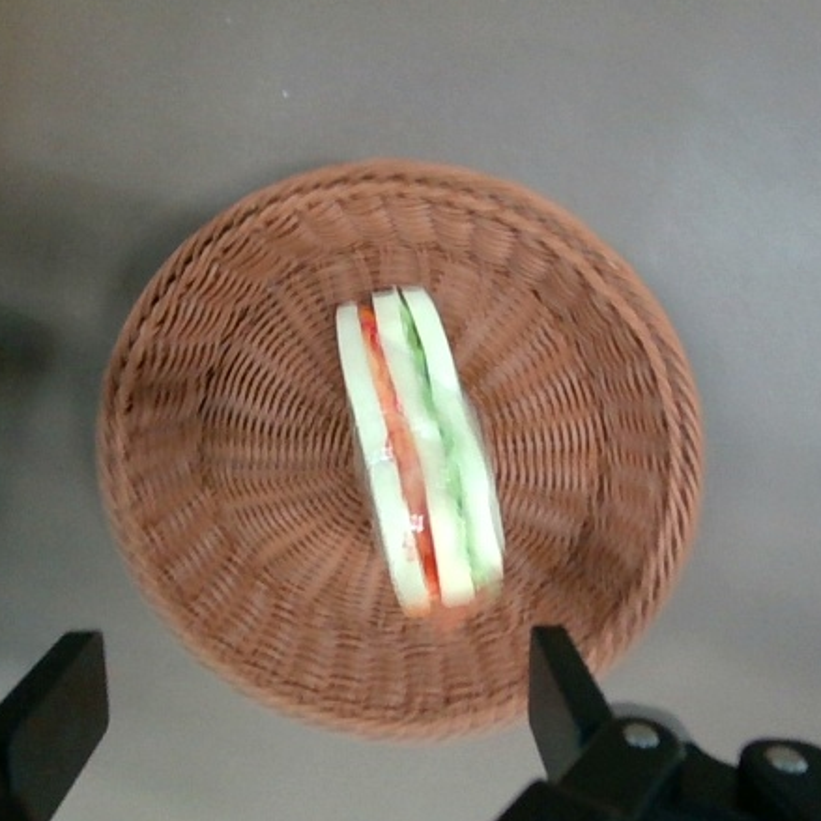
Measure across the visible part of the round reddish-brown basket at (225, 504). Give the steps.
Physical size ≈ 28.7 cm
Edge pixels: (138, 577), (664, 314)
Apparent size = √((664 − 138)² + (577 − 314)²) = 588 px
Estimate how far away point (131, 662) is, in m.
0.442
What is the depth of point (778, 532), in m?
0.398
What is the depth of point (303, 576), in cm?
41.1
